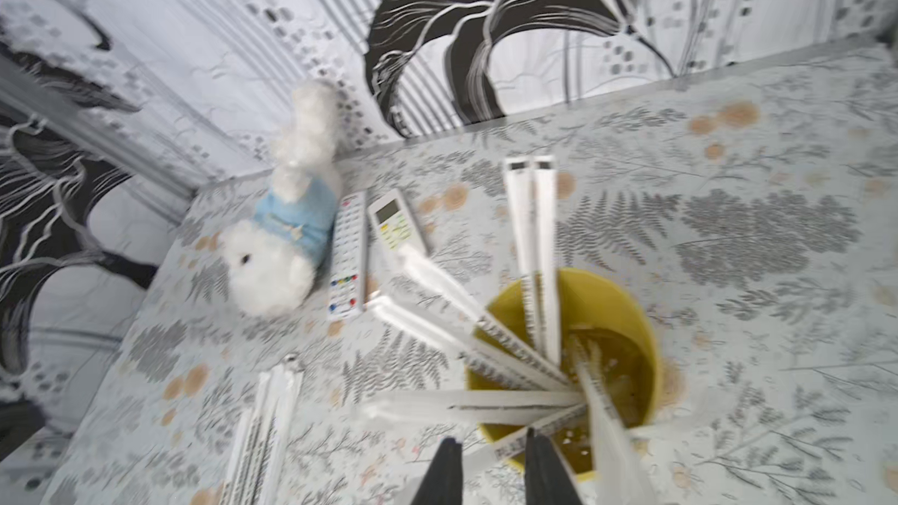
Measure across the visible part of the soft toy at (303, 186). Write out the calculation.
True size ≈ 27.1 cm
Edges: (242, 310), (337, 120)
Size in the image = √((337 − 242)² + (310 − 120)²) = 212 px
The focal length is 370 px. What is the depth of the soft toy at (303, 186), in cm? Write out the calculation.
Depth = focal length × true size / size in the image = 370 × 27.1 / 212 = 47.3 cm
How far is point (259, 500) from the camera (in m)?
0.398
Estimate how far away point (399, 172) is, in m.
0.570
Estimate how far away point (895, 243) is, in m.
0.318
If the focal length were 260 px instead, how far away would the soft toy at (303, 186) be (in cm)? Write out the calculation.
Depth = focal length × true size / size in the image = 260 × 27.1 / 212 = 33.2 cm
